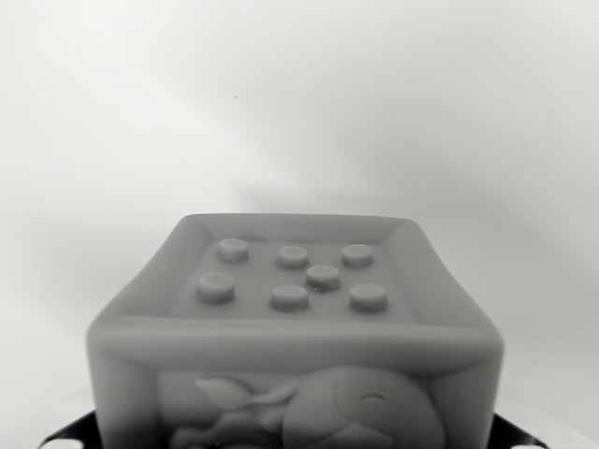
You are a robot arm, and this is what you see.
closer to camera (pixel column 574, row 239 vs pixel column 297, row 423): pixel column 297, row 423
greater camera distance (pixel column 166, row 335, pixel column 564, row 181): pixel column 564, row 181
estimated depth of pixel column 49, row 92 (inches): 5.0
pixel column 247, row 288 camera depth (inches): 3.4
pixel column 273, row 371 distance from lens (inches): 2.8
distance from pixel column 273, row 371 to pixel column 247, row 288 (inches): 0.8
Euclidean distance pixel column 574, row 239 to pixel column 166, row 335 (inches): 5.0
